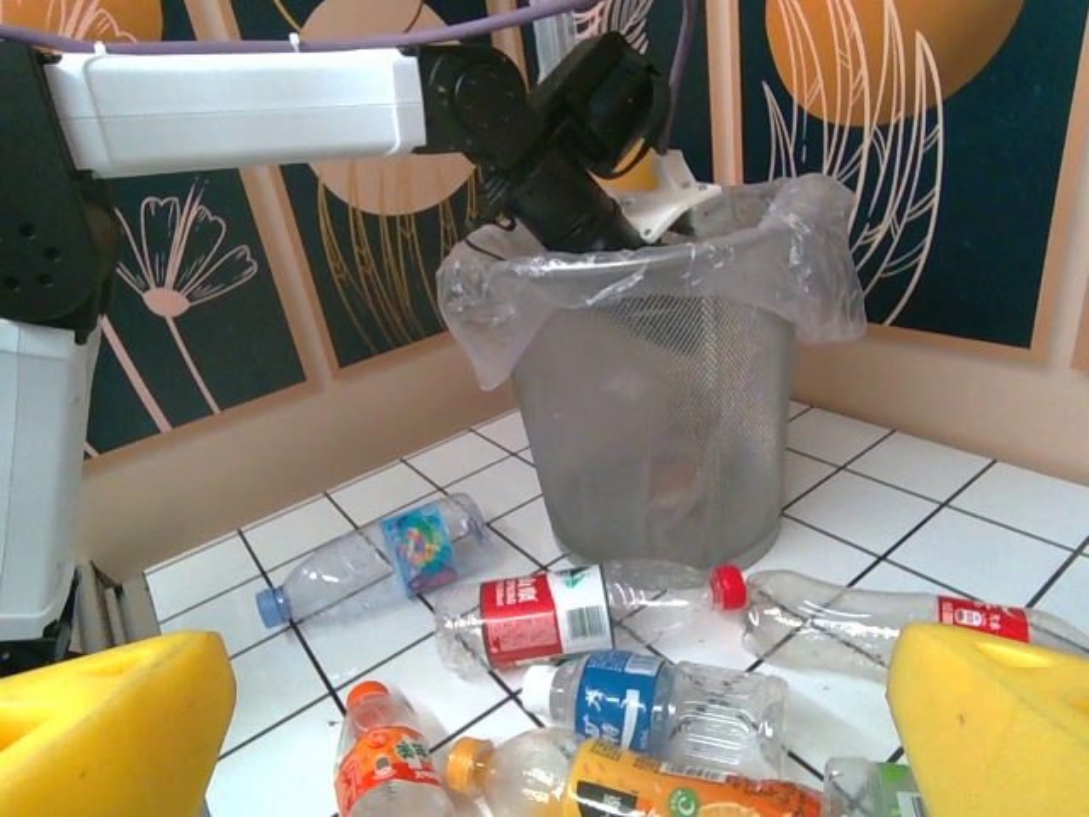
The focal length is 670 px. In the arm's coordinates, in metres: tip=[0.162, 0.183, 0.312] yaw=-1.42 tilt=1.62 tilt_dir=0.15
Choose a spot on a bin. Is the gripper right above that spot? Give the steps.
Bin: at (655, 409)
Going straight down, the gripper lands: below the picture
Gap right in the picture ≈ 0.056 m
Gap up in the picture ≈ 0.370 m
Picture right, in the arm's axes = (cos(yaw), sin(yaw)) = (cos(-1.42), sin(-1.42)) = (0.150, -0.989)
Picture up, in the arm's axes = (-sin(yaw), cos(yaw)) = (0.989, 0.150)
Move = gap right × picture right + gap up × picture up = 0.056 × (0.150, -0.989) + 0.370 × (0.989, 0.150) = (0.374, 0.000) m
Goal = tip + move = (0.162, 0.183) + (0.374, 0.000) = (0.536, 0.183) m
Length of the move = √(0.374² + 0.000²) = 0.374 m
Lined up (within 0.02 m)? 0.374 ≥ 0.02, so no
